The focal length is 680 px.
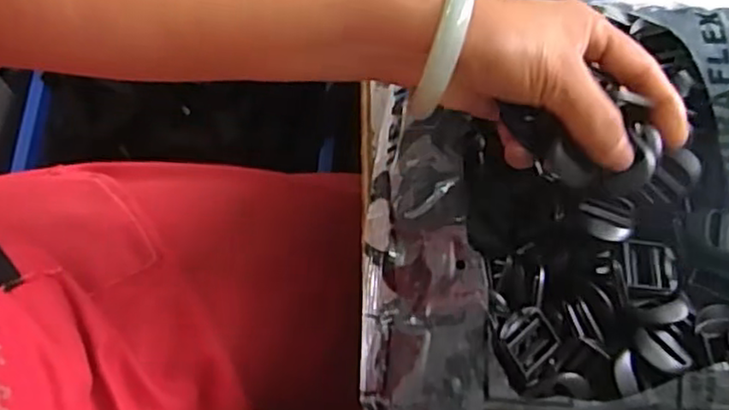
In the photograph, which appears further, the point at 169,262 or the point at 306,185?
the point at 306,185

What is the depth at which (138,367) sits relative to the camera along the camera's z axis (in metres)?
0.381

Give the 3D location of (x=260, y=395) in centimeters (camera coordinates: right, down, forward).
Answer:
(-6.8, 12.4, 43.9)

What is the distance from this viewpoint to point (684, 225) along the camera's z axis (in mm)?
376

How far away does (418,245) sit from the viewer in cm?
36.7

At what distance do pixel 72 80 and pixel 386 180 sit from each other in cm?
64.6

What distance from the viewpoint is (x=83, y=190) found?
0.451m

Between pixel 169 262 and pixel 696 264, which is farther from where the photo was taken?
pixel 169 262

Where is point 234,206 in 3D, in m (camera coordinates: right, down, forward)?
(-0.089, 0.001, 0.457)

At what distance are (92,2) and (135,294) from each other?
0.181 m

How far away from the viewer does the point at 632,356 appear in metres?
0.341

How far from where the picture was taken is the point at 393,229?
1.240ft

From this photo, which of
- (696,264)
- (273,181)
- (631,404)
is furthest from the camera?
(273,181)

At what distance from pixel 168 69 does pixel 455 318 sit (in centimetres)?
19.5

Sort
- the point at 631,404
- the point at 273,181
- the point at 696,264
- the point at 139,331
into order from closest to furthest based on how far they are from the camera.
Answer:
the point at 631,404 < the point at 696,264 < the point at 139,331 < the point at 273,181

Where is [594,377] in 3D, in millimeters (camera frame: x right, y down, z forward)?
(113, 85, 337)

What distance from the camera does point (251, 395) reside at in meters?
0.430

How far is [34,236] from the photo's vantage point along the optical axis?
0.411 metres

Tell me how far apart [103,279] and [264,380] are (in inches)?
4.83

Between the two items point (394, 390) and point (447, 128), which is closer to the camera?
point (394, 390)

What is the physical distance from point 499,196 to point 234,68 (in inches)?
6.53

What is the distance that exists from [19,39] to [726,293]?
0.375 meters

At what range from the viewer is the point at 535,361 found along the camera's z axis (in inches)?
13.47
